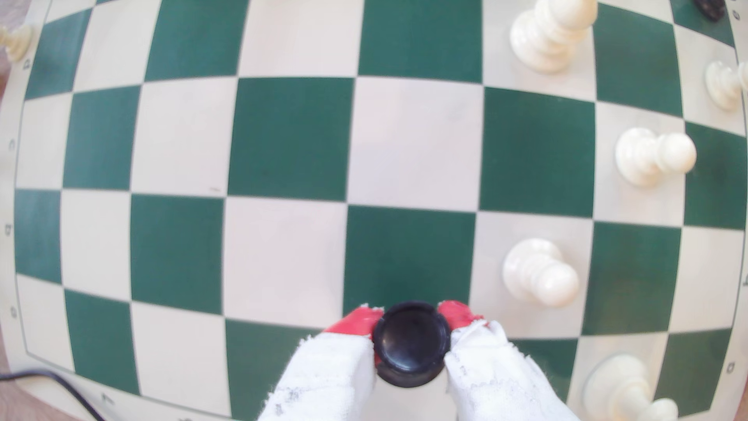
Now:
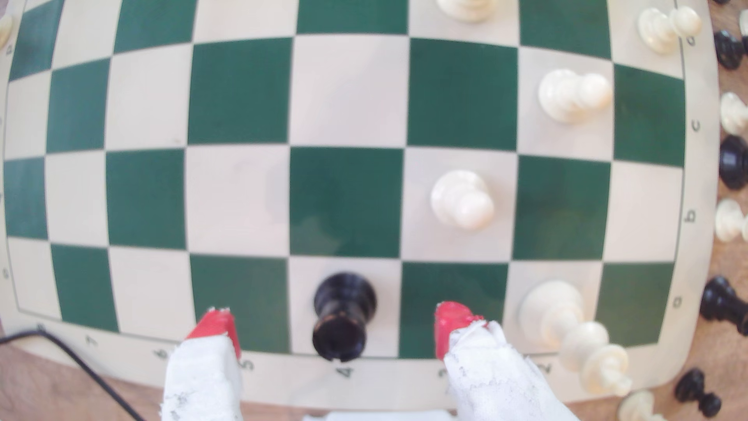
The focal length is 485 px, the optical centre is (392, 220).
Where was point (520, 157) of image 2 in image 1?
[596, 223]
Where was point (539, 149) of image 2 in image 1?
[615, 215]
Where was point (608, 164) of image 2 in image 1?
[678, 229]
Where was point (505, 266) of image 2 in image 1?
[574, 341]
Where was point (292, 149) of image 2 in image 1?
[350, 207]
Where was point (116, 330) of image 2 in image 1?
[136, 392]
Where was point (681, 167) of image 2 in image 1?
[743, 231]
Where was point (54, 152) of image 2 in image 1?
[72, 187]
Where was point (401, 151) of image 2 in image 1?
[473, 215]
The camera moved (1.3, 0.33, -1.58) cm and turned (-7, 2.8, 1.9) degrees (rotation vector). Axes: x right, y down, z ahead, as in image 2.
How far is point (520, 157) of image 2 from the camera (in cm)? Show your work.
Same point in image 1: (596, 223)
Lens distortion: too large to triangulate
Estimated depth: about 15.3 cm
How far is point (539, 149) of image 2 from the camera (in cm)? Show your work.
Same point in image 1: (615, 215)
Lens distortion: too large to triangulate
Estimated depth: about 15.2 cm
